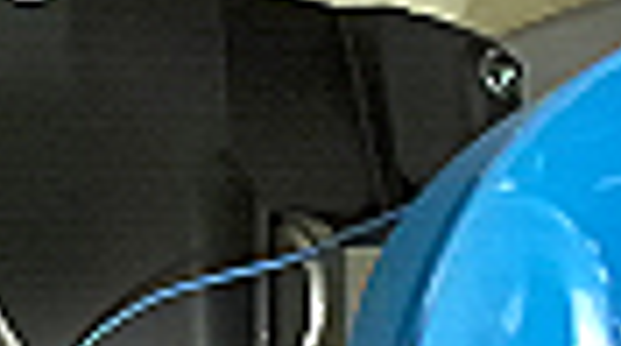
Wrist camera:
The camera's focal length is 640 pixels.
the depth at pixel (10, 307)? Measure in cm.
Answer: 41.0 centimeters.
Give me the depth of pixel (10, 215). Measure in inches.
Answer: 16.8 inches.
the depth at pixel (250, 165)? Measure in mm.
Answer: 576 millimeters.
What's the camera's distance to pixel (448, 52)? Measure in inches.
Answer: 29.7 inches.
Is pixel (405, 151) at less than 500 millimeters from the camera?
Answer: No.
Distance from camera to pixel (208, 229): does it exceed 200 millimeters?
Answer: Yes.
